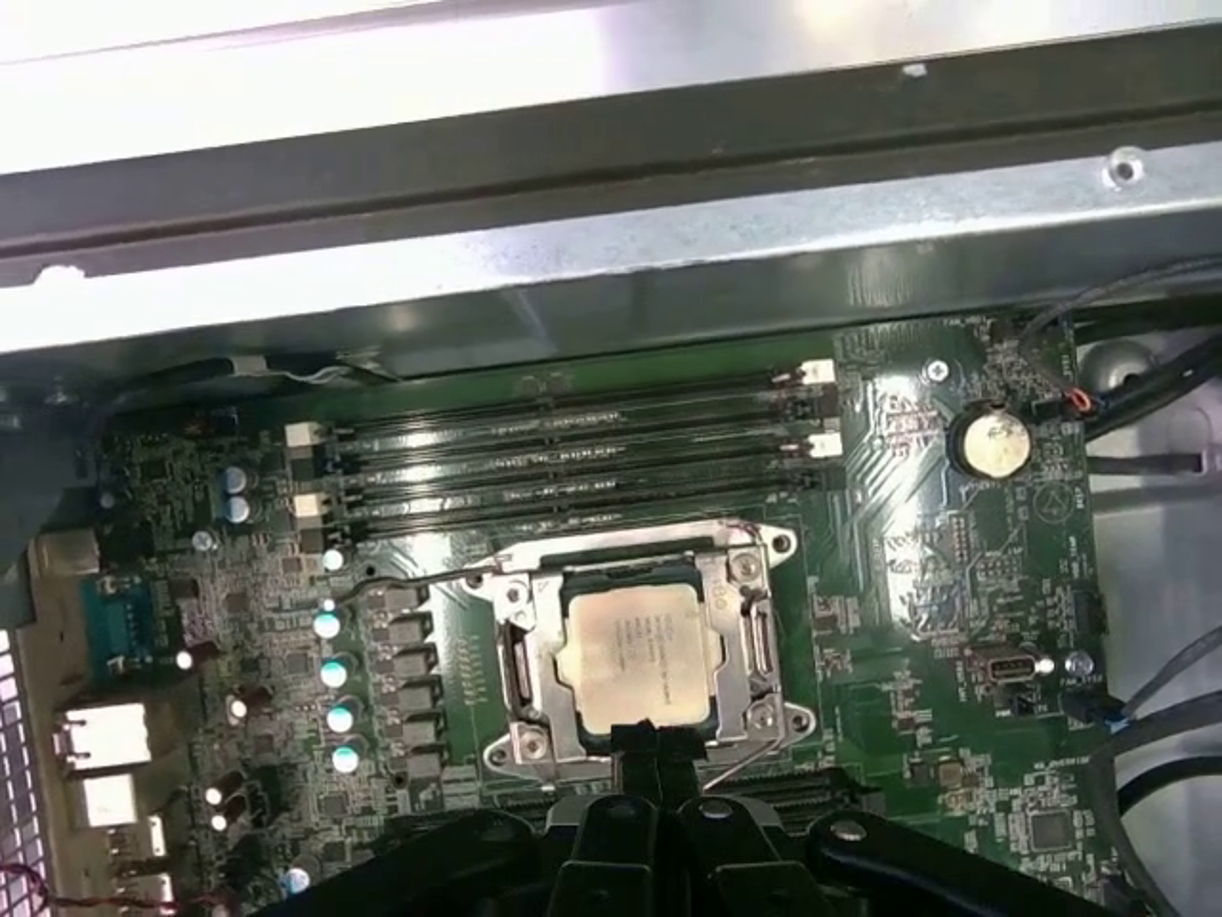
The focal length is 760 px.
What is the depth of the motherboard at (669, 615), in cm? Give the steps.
Real size ≈ 30.8 cm
Endpoints: (88, 629), (1098, 605)
Size in the image = √((1098 - 88)² + (629 - 605)²) = 1010 px
Distance from the camera = focal length × real size / size in the image = 760 × 30.8 / 1010 = 23.2 cm
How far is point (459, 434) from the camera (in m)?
0.233
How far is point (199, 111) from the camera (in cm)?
24.9
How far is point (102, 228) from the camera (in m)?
0.082
